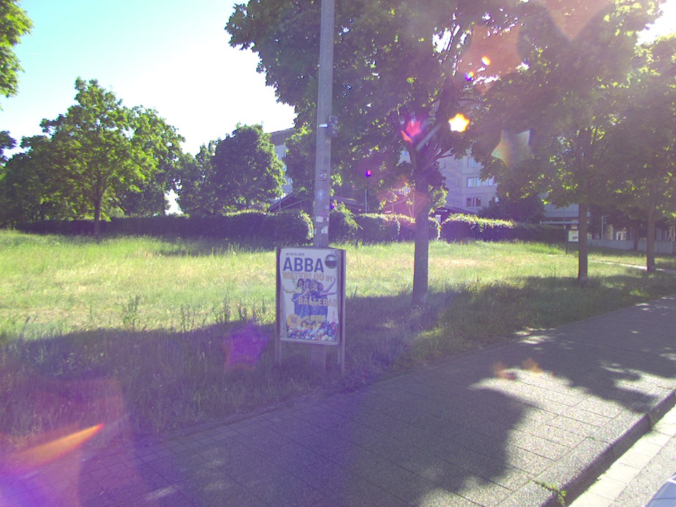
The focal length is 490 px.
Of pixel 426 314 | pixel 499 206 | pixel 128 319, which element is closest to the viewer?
pixel 128 319

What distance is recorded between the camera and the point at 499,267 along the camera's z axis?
66.7 ft

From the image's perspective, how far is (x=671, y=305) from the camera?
37.4 ft

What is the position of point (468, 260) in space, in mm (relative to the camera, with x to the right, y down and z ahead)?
(5680, 291, 22200)

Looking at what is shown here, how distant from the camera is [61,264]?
1460cm

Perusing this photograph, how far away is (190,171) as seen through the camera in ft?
136

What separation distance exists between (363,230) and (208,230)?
35.4 feet

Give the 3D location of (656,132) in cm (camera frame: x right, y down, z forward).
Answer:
(820, -303, 1345)

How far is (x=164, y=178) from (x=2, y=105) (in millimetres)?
38078

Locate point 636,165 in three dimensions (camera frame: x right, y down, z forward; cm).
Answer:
(876, -252, 1527)

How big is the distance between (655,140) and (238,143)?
27330mm

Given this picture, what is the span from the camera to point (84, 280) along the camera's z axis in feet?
38.9

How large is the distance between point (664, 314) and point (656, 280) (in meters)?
8.33

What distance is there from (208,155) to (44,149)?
483 inches

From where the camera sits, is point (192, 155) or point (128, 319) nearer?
point (128, 319)

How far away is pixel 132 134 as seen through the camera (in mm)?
27181

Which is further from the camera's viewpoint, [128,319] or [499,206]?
[499,206]

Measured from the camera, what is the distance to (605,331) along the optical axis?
779 cm

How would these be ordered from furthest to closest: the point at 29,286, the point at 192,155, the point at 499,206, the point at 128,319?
the point at 499,206 → the point at 192,155 → the point at 29,286 → the point at 128,319

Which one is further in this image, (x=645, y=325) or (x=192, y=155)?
(x=192, y=155)

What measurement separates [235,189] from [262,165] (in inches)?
106

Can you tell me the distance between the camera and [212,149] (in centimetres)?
4175

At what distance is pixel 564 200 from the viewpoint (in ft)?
51.9
